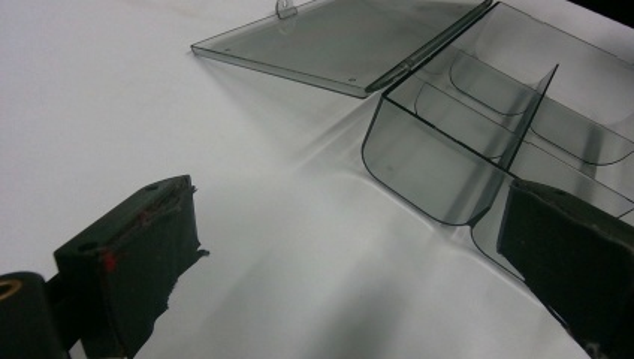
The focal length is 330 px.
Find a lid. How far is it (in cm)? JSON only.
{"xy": [341, 45], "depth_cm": 24.2}
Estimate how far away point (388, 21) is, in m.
0.283
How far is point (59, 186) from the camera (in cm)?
13.1
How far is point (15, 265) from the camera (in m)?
0.110
